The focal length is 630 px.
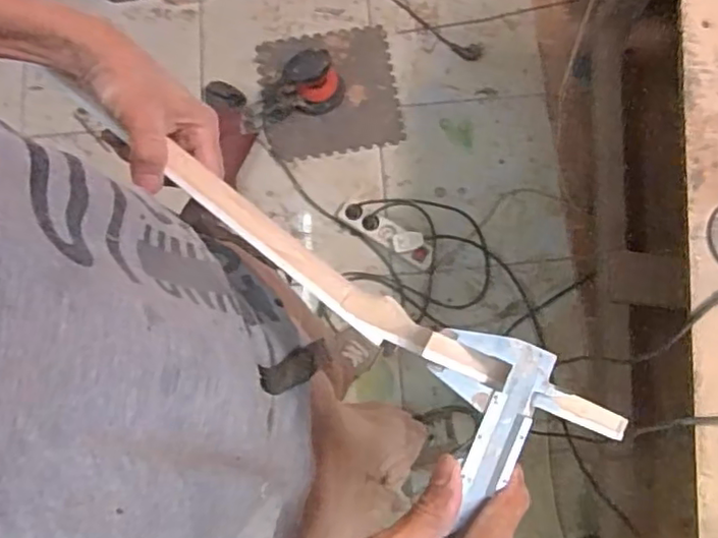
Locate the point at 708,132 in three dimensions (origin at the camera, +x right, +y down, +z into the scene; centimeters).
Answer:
(39.5, -15.4, 65.6)

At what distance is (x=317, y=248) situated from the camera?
1.405m

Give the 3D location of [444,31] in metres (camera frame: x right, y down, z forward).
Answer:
(0.207, -0.572, 1.469)

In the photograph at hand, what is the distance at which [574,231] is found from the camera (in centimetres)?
133.1

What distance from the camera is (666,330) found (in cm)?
109.2

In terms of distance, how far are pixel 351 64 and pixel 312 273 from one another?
3.771 ft

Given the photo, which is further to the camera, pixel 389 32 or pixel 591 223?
pixel 389 32

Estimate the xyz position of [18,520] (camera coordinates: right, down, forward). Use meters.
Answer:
(-0.104, 0.078, 0.220)

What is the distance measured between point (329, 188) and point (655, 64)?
0.765m

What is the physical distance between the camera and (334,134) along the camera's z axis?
144.0cm

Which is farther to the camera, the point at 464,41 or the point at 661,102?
the point at 464,41

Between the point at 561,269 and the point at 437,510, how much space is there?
106.5 centimetres

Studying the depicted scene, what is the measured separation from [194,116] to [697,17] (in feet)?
1.909

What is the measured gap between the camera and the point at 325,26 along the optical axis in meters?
1.497

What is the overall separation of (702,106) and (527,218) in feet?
2.310

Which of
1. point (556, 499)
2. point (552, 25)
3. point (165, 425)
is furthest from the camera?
point (552, 25)

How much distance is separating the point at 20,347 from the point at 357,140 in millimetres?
1228

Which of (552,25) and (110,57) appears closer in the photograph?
(110,57)

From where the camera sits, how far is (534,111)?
139.8cm

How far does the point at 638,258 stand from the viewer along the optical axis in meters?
1.111

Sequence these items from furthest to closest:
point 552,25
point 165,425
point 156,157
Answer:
1. point 552,25
2. point 156,157
3. point 165,425

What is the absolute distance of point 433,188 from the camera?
4.599ft

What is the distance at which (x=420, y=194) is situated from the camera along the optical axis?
140.3 centimetres
